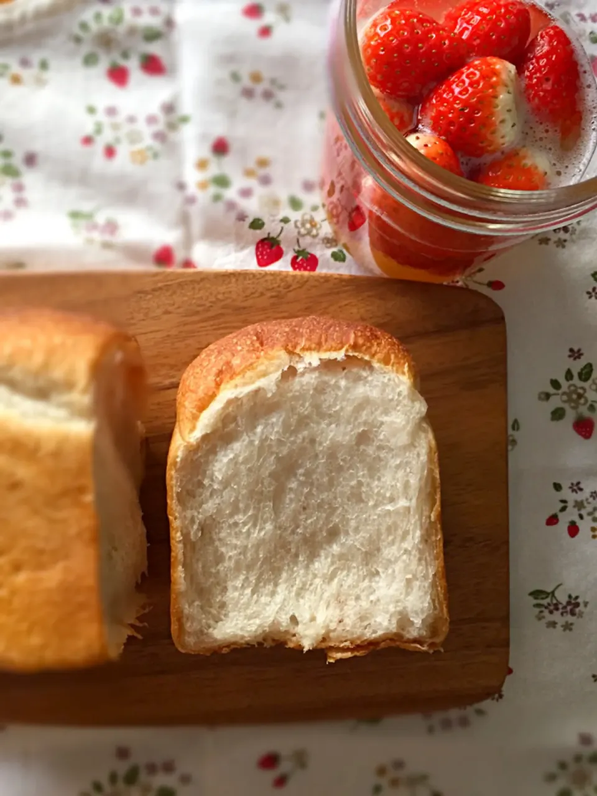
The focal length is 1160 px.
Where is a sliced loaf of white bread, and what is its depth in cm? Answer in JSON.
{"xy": [306, 494], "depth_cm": 34.1}
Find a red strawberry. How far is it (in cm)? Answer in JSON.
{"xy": [553, 82], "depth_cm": 32.6}
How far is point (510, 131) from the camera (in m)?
0.32
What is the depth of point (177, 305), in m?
0.36
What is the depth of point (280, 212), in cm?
38.1
